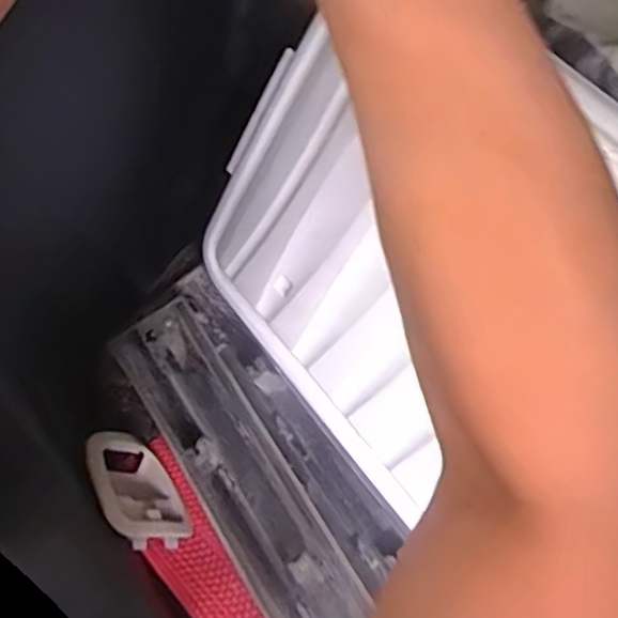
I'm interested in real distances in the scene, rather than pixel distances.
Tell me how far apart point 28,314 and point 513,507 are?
30.45 inches

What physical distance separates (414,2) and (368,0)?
0.015m

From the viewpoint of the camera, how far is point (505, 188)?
20.4 centimetres

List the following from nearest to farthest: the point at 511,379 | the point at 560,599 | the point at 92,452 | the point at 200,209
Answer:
1. the point at 560,599
2. the point at 511,379
3. the point at 92,452
4. the point at 200,209

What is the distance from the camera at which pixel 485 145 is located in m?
0.202

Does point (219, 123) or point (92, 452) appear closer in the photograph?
point (92, 452)

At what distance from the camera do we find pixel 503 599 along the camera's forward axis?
19.3 centimetres

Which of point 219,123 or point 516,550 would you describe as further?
point 219,123

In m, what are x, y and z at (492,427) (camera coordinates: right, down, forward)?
(0.058, 0.038, 0.209)

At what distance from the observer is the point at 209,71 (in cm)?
78.5

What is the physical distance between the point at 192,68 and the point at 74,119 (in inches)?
5.95

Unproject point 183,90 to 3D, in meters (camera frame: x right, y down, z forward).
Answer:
(-0.152, -0.264, 0.793)

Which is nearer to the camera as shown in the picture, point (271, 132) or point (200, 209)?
point (271, 132)

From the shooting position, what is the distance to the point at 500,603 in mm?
193

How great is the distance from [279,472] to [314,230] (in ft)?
0.873

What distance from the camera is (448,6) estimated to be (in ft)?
0.649

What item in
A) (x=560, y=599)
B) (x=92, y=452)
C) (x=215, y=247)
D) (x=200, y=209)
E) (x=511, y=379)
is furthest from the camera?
(x=200, y=209)

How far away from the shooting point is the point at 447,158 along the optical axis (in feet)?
0.674

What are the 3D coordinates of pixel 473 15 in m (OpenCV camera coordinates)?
(0.050, -0.089, 0.198)

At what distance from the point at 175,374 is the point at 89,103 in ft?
1.112

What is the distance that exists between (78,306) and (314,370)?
0.347 metres

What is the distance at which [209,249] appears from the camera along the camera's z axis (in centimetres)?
81.0

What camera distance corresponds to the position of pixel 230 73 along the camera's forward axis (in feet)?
2.597
